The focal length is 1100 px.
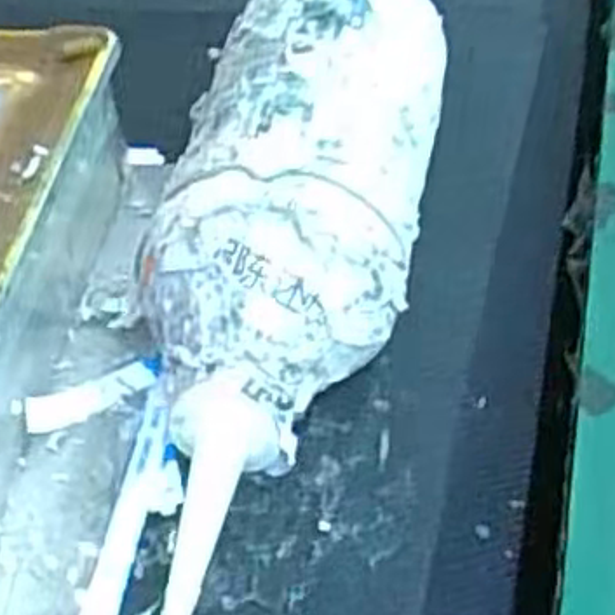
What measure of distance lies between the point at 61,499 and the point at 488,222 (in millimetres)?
166

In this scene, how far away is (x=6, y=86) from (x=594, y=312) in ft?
0.618

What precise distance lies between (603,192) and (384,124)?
0.246 feet

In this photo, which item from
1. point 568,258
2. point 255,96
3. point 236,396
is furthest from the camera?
point 568,258

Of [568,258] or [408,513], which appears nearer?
[408,513]

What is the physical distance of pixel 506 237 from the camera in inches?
14.46

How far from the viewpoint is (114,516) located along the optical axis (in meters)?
0.295

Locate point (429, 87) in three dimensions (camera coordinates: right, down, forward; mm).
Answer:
(36, -66, 332)

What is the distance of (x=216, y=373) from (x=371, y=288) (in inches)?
1.84

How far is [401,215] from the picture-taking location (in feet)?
0.996

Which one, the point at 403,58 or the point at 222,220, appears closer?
the point at 222,220

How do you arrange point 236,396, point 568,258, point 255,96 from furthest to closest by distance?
1. point 568,258
2. point 255,96
3. point 236,396

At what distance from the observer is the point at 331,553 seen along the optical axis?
0.284 metres

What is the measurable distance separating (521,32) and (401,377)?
17.1cm

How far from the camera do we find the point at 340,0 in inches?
12.92

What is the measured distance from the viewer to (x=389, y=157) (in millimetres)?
302

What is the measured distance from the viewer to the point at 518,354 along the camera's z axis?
337 mm

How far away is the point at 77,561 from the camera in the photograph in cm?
28.7

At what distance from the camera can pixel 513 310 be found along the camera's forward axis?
13.72 inches

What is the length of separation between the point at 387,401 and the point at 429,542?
0.046m

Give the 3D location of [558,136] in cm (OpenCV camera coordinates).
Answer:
(8.8, -6.0, 39.4)

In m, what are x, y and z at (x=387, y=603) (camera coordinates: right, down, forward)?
(0.020, 0.074, 0.276)

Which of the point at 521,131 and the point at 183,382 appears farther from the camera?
the point at 521,131
